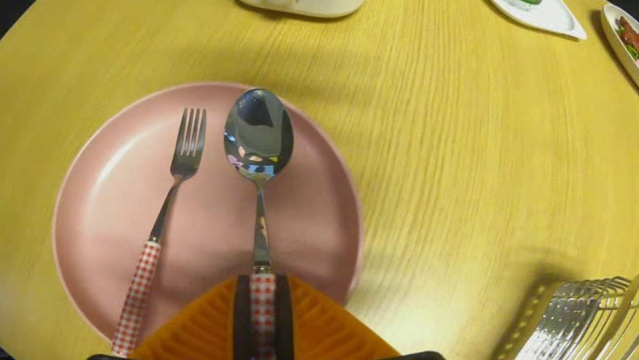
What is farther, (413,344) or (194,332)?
(413,344)

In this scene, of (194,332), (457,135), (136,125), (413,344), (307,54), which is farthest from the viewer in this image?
(307,54)

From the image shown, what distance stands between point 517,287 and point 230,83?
0.846ft

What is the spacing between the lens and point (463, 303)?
7.38 inches

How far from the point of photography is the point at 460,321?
183 millimetres

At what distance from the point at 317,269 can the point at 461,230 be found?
9.9 centimetres

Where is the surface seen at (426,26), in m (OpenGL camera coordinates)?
(0.104, 0.155, -0.257)

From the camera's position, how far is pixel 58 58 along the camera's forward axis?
0.248 m

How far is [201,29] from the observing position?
25.6 centimetres

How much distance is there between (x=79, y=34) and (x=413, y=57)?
35.3cm

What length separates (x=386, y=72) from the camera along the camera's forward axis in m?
0.240

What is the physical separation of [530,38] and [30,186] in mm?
509

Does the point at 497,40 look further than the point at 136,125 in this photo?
Yes

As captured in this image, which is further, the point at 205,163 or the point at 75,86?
the point at 75,86

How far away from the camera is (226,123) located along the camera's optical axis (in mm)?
192

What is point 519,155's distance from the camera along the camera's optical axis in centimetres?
21.7

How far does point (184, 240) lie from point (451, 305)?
0.587ft

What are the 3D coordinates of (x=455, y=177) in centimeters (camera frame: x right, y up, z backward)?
(9.4, 0.0, -21.3)

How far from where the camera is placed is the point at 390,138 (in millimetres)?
222

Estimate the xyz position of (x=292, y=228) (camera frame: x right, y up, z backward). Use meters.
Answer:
(-0.016, -0.033, -0.194)

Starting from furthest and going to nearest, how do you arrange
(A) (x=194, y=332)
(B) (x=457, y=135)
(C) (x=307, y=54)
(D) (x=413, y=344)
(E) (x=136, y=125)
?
(C) (x=307, y=54), (B) (x=457, y=135), (E) (x=136, y=125), (D) (x=413, y=344), (A) (x=194, y=332)

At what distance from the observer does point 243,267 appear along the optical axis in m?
0.187

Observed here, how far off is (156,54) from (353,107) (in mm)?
184
